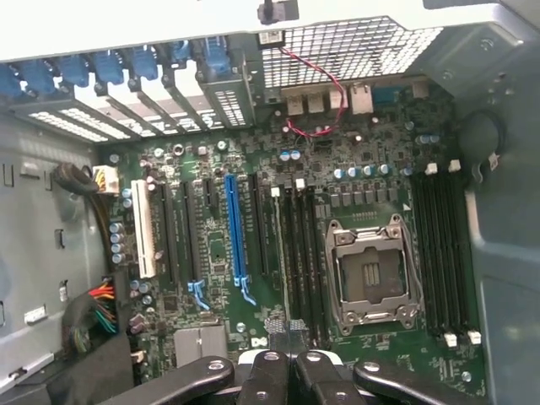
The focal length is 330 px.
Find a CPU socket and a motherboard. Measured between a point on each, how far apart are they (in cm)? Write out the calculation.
CPU socket: at (374, 283), depth: about 29.7 cm
Motherboard: at (248, 231), depth: about 30.4 cm
Difference across the image: about 12.2 cm
Depth difference = 30.4 - 29.7 = 0.7 cm
Straight-line distance = sqrt(difference across the image^2 + depth difference^2) = sqrt(12.2^2 + 0.7^2) = 12.2 cm
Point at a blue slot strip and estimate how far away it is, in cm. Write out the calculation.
Pixel: (240, 278)
Edge pixels: (226, 175), (246, 299)
Apparent size = sqrt((246 - 226)^2 + (299 - 175)^2) = 126 px
True size: about 11.0 cm
Depth = focal length * true size / apparent size = 330 * 11.0 / 126 = 28.8 cm
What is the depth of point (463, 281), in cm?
29.4
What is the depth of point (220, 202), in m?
0.31
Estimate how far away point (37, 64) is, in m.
0.18
